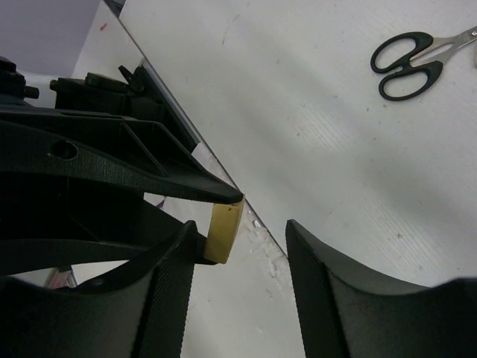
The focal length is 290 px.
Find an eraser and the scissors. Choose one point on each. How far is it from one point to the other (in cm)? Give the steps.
Eraser: pixel (223, 231), depth ≈ 14.3 cm
Scissors: pixel (405, 66), depth ≈ 26.1 cm
Difference in the image plane ≈ 20.2 cm
Depth difference = 26.1 − 14.3 = 11.8 cm
Straight-line distance = √(difference in the image plane² + depth difference²) = √(20.2² + 11.8²) = 23.4 cm
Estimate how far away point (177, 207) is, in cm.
45.6
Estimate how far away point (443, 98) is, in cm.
24.8
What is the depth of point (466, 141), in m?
0.239
